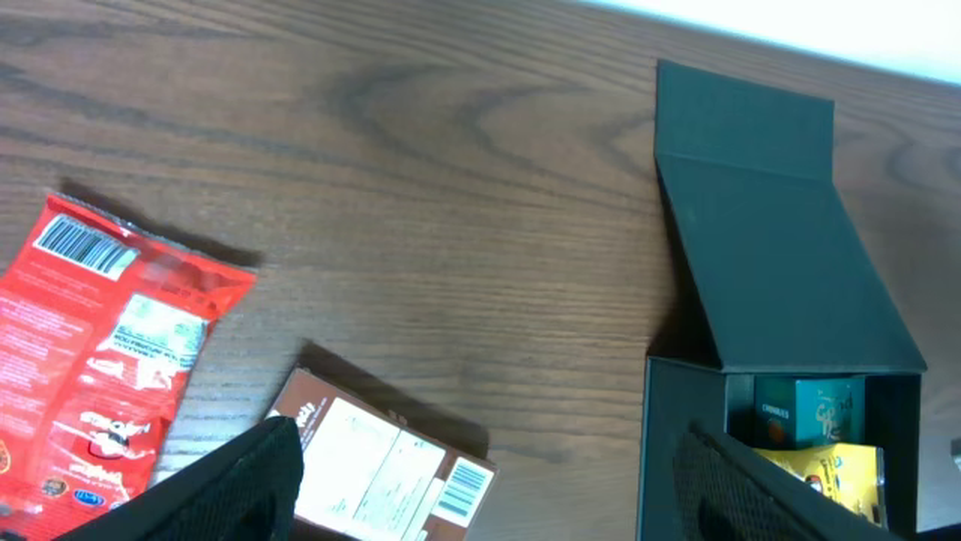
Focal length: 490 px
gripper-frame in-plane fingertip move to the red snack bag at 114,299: 19.2 centimeters to the left, 5.2 centimeters down
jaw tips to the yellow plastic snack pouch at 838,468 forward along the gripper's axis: 19.3 centimeters
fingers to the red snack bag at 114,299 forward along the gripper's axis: 14.8 centimeters
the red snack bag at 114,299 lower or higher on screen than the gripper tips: higher
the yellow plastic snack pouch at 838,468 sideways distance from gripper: 26.9 centimeters to the right
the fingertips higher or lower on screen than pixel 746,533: higher
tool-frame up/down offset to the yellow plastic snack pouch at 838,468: 22.2 centimeters down
